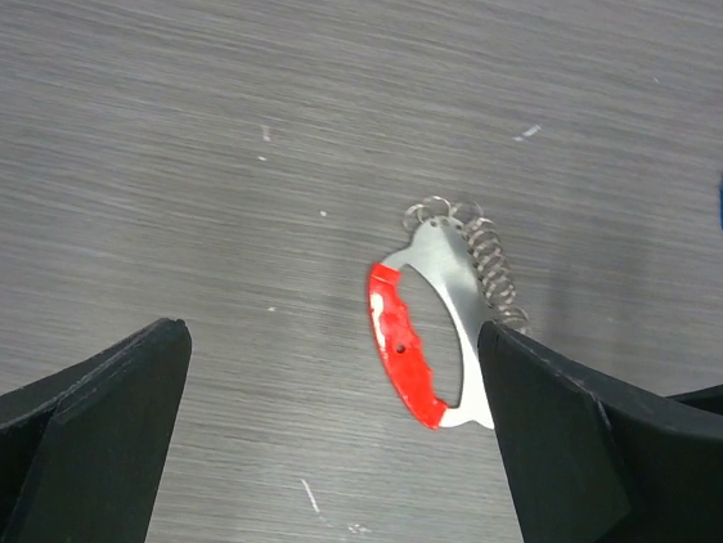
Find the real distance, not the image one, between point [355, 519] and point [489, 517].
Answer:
9.2 centimetres
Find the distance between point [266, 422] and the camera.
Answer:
32.9 centimetres
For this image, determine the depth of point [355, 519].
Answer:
33.3 centimetres
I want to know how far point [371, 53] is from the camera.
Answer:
35.6 centimetres
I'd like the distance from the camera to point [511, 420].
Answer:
12.4 centimetres
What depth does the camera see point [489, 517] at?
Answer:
34.5 centimetres
